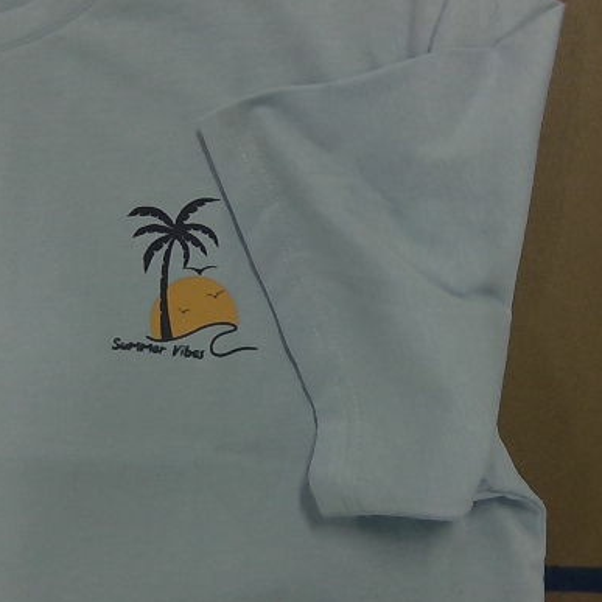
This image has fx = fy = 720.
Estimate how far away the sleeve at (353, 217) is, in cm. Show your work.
Real size ≈ 12.6 cm
Opposite edges: (225, 197), (521, 244)
Size in the image = √((521 - 225)² + (244 - 197)²) = 300 px
Depth = focal length · real size / size in the image = 720 · 12.6 / 300 = 30.2 cm
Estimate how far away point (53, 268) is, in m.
0.311
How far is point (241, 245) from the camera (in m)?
0.306
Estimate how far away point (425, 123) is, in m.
0.308
